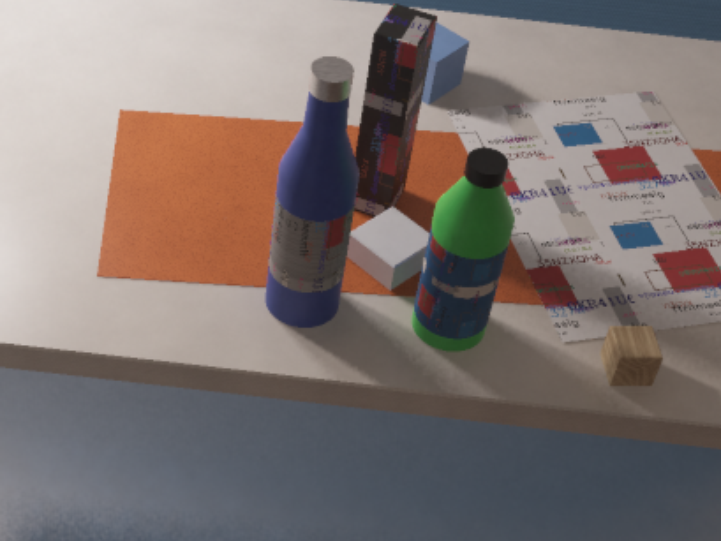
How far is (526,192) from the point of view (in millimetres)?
1307

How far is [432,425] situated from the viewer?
7.004 feet

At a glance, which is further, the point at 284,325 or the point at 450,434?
the point at 450,434

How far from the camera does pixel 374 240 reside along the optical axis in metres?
1.199

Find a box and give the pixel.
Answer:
(392, 106)

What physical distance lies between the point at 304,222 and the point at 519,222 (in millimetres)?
266

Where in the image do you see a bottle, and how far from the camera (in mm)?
(314, 205), 1067 mm

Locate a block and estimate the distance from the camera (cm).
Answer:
(388, 247), 119.5 cm

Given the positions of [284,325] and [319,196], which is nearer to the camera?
[319,196]

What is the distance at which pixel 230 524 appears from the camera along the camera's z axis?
1965 millimetres

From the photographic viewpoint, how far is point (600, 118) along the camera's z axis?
1.395 metres

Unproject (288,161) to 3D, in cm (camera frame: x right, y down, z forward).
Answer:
(-5.3, -8.0, 106.6)

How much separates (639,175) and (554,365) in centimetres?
26.0

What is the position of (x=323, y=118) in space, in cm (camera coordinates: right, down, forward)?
(-2.6, -10.6, 103.1)

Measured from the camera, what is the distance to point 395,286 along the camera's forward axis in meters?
1.201

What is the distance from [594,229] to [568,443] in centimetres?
91.3

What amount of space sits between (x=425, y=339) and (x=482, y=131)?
0.915 feet

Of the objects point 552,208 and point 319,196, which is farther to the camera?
point 552,208

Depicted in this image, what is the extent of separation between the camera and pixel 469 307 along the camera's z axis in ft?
3.691

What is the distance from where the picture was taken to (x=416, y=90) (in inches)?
46.74
